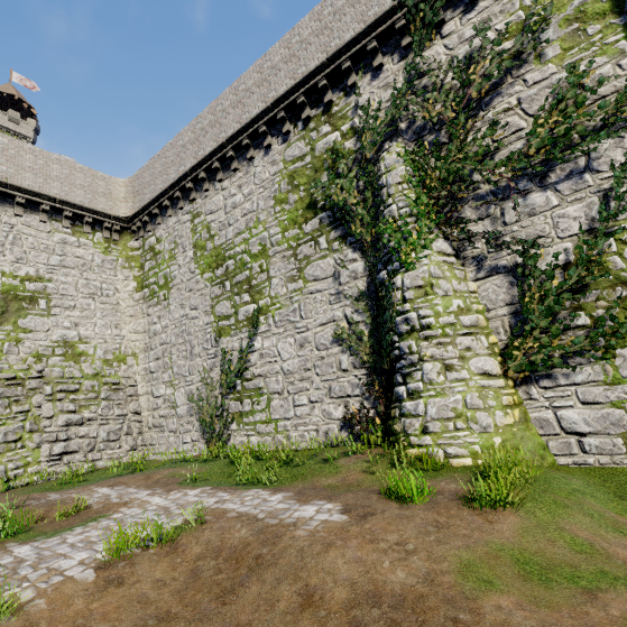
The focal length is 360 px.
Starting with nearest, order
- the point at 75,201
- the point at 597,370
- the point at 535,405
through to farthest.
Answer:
1. the point at 597,370
2. the point at 535,405
3. the point at 75,201

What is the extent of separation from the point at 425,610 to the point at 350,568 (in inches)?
42.5

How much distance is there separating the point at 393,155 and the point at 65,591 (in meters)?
12.2

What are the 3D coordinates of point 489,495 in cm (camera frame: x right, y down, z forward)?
(268, 278, 567)

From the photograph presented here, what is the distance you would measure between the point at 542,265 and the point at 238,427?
37.8 feet

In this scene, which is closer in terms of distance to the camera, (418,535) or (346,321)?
(418,535)

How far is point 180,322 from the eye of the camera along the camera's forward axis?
56.1 ft

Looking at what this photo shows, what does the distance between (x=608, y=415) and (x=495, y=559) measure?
5197 millimetres

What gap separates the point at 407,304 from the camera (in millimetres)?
9605

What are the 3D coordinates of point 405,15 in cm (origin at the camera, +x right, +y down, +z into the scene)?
(284, -933, 1130)

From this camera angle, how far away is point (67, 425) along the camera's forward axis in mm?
14935

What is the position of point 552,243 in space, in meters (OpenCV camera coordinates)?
(5.68, -1.67, 8.87)

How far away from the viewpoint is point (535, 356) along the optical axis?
28.2 ft

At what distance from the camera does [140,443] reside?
56.6 feet

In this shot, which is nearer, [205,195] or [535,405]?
[535,405]

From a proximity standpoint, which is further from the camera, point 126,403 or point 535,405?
point 126,403

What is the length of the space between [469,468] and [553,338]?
138 inches

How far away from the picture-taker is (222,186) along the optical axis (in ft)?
53.2

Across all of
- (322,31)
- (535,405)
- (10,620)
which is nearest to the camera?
(10,620)

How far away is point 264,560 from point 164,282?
51.5 feet

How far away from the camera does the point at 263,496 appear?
7835 millimetres

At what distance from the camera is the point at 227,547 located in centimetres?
580

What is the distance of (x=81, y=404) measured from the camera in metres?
15.7
